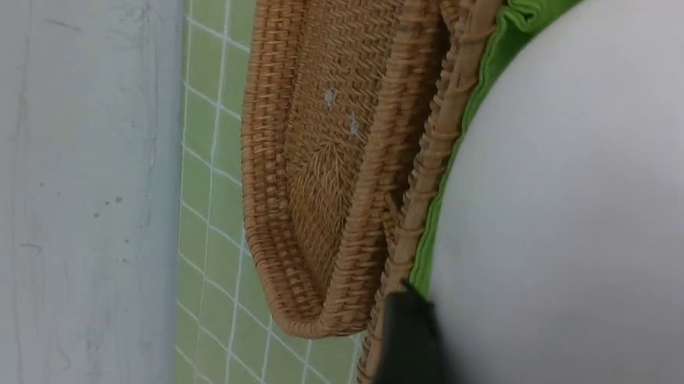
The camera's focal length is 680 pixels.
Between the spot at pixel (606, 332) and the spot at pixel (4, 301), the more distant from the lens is the spot at pixel (4, 301).
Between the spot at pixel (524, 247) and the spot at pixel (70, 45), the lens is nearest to the spot at pixel (524, 247).
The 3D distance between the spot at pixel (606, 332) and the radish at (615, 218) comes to 1.5 centimetres.
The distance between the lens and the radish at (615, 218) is 8.8 centimetres.
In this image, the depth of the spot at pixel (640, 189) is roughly 8.7 centimetres.
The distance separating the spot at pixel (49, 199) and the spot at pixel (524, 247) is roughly 42.8 centimetres.
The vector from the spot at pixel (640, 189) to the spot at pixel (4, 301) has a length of 47.0 centimetres.
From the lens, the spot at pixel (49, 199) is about 46.0 centimetres away.
